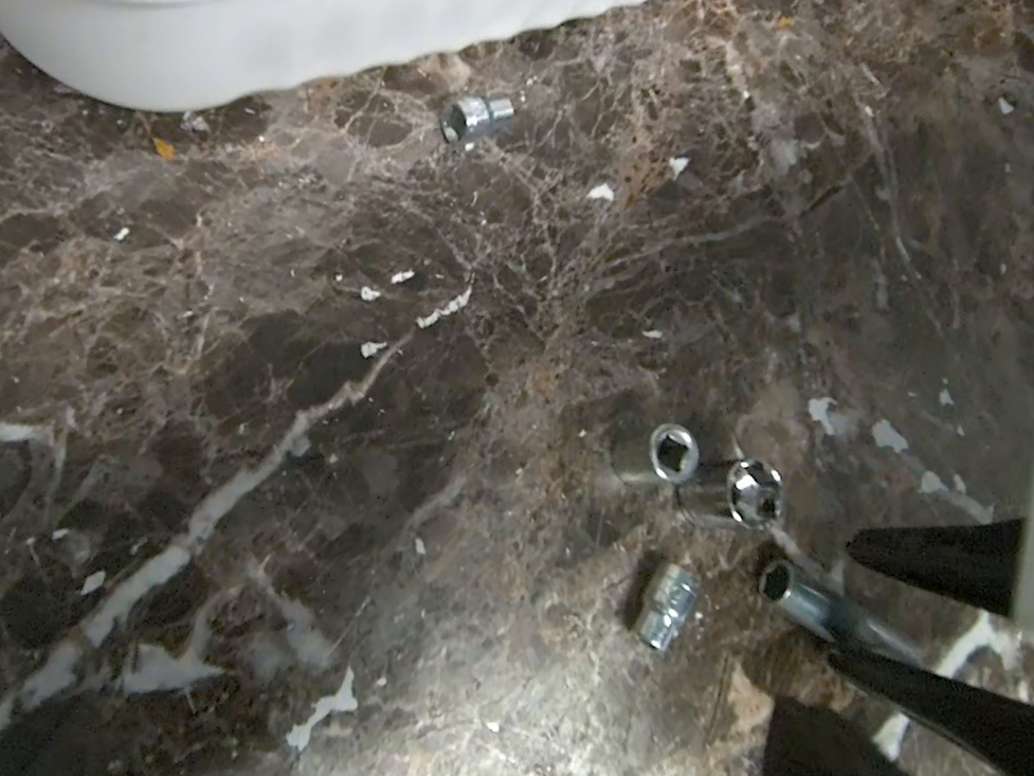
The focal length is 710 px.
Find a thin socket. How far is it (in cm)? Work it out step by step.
Position in the image: (670, 593)
Edge pixels: (648, 644), (685, 568)
Apparent size = √((685 − 648)² + (644 − 568)²) = 85 px
Real size ≈ 2.0 cm
Distance from the camera = focal length × real size / apparent size = 710 × 2.0 / 85 = 16.7 cm
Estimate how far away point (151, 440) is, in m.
0.155
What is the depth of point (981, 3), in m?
0.270
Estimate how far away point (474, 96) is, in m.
0.197
